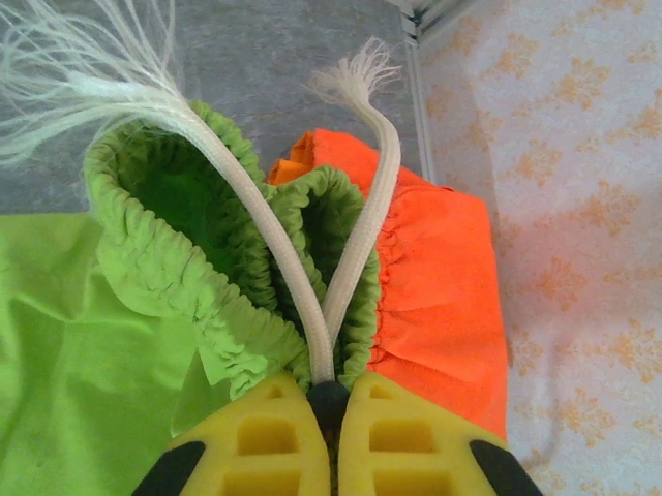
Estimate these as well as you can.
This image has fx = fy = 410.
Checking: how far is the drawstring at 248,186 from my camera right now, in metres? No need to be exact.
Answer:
It's about 0.09 metres away.
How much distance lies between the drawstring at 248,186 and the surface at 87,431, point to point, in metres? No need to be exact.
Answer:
About 0.23 metres.
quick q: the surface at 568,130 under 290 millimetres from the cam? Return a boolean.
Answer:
False
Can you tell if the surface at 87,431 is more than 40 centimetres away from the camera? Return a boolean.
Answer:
False
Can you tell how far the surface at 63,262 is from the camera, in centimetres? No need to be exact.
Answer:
24 centimetres.
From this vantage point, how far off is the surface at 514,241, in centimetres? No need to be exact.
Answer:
Estimated at 49 centimetres.
